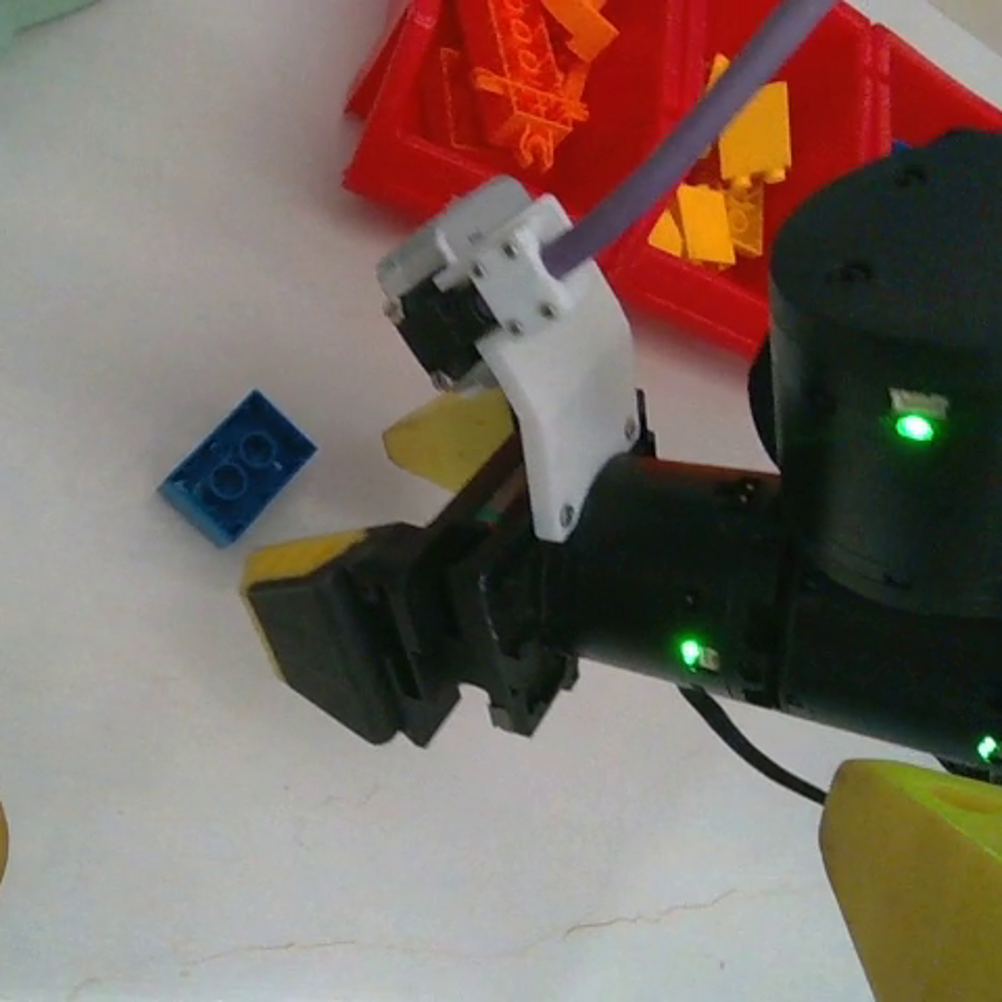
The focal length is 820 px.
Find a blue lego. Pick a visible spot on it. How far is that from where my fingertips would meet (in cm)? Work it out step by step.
Where the fingertips would meet: at (411, 805), depth ≈ 9.4 cm
Blue lego: at (234, 466), depth ≈ 28.7 cm
Forward = object depth - fingertip depth = 28.7 - 9.4 = 19.3 cm
Right of the fingertips ≈ -5.8 cm
Down from the fingertips ≈ -4.6 cm
Distance = √(forward² + right² + down²) = √(19.3² + (-5.8)² + (-4.6)²) = 20.7 cm
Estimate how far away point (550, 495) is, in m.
0.192
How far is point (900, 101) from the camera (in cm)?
44.5
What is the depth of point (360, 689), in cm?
21.0
